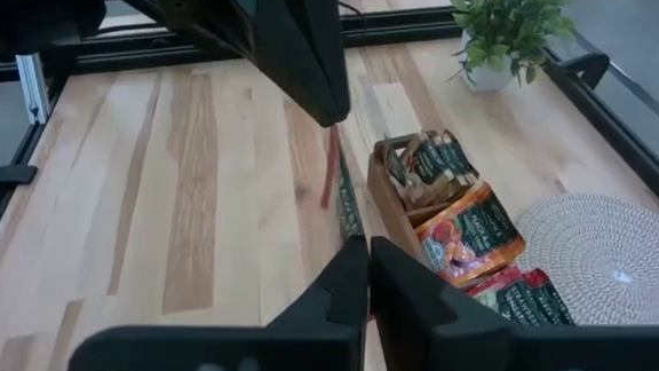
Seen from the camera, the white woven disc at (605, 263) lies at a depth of 0.351 m.
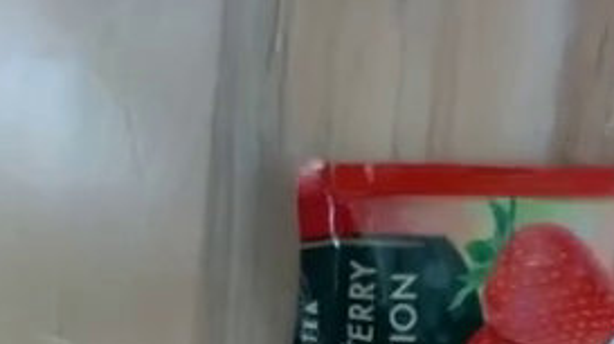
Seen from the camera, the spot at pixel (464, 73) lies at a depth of 0.115 m.
